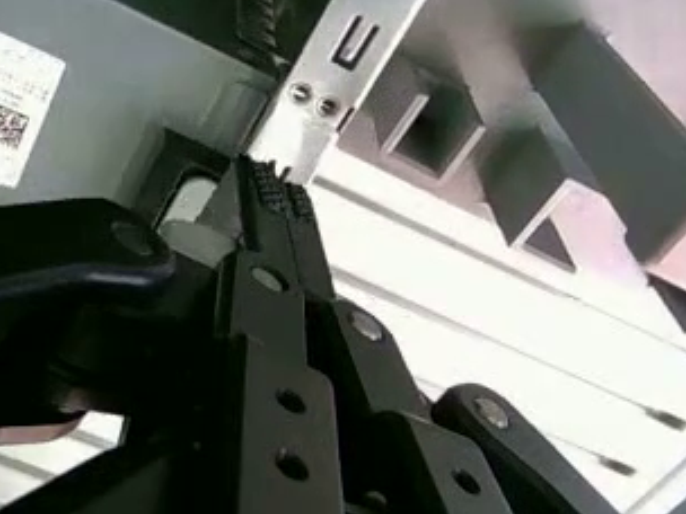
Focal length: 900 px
How far does pixel (159, 255) lie from the point of view of this shot?
I'd estimate 118 millimeters.

When you look at this picture and think about how far things are from the camera, which would you say is nearer, pixel (235, 388) or pixel (481, 222)?
Pretty sure it's pixel (235, 388).

Where along the depth axis is pixel (493, 127), counting from the camera?
I'd estimate 392 millimeters.

Find the distance between pixel (610, 64) and the camera.
It's roughly 345 millimeters from the lens.

